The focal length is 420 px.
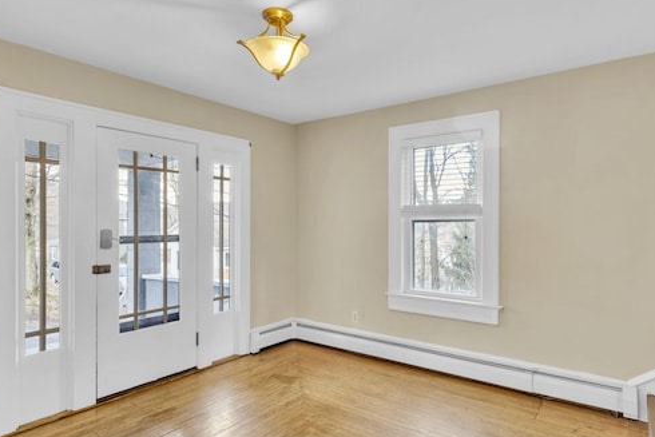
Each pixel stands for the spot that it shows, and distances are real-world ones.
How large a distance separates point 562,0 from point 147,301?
11.3 ft

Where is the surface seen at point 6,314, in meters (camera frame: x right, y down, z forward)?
(-1.96, 0.59, 2.64)

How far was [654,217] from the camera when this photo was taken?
2680 mm

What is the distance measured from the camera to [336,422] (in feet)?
9.08

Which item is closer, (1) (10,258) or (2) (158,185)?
(1) (10,258)

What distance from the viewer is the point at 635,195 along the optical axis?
275 cm

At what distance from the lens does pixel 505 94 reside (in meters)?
3.31

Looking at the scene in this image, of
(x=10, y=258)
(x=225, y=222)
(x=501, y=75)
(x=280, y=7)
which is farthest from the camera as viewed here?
(x=225, y=222)

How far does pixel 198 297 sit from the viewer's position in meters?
3.77

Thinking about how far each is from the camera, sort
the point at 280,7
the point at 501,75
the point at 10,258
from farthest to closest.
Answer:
the point at 501,75
the point at 10,258
the point at 280,7

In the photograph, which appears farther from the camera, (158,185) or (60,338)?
(158,185)

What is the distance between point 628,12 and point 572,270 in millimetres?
1693

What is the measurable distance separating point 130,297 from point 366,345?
7.13 ft

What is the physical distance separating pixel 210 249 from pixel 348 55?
2.09 metres

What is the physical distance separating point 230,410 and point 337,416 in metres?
0.75

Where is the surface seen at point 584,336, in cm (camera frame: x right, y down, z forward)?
(185, 85, 295)

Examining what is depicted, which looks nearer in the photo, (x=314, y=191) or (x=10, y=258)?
(x=10, y=258)

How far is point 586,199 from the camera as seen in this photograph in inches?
116

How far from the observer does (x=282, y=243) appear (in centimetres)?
460

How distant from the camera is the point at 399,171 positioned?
3.93m

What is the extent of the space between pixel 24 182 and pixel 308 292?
9.00ft

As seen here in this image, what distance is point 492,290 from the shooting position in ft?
11.0

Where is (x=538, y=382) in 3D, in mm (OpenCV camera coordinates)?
(1599, 1248, 3123)
